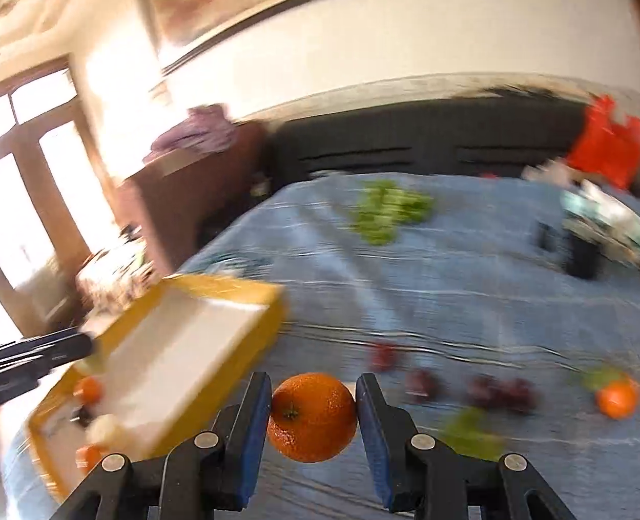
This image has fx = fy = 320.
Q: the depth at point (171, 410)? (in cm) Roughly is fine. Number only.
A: 27
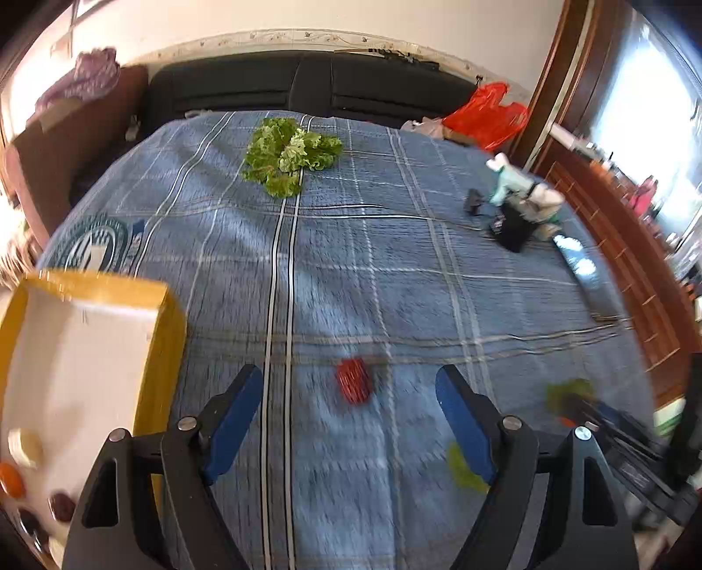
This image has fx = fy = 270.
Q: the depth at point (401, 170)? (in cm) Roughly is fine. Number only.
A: 36
